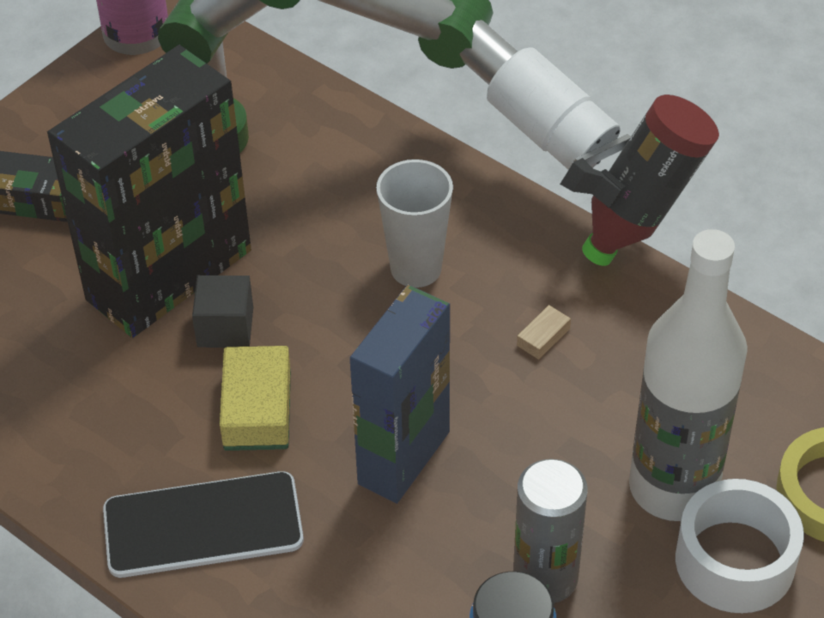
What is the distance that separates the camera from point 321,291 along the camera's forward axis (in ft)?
5.628

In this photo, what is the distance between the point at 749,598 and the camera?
4.843 feet

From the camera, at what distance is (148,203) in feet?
5.214

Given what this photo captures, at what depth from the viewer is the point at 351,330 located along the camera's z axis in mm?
1686

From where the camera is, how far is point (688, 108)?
1640 millimetres

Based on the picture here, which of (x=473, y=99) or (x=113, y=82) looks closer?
(x=113, y=82)

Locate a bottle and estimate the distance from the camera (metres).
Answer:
(651,174), 1.628 metres

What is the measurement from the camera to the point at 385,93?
316.7 cm

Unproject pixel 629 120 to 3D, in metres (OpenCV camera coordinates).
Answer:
(0.364, -0.315, 3.118)

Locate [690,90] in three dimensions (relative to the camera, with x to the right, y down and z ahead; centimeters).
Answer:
(47.2, -37.0, 316.3)

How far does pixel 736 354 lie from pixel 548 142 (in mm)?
355

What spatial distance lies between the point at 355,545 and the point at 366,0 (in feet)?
1.591

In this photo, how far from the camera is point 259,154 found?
1.830 metres

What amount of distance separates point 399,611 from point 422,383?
7.25 inches

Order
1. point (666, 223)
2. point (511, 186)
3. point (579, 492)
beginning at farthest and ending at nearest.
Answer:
point (666, 223)
point (511, 186)
point (579, 492)

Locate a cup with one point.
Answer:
(415, 230)

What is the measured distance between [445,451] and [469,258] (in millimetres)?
222

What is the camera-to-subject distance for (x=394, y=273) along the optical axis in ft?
5.631

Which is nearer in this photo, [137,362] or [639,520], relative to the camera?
[639,520]
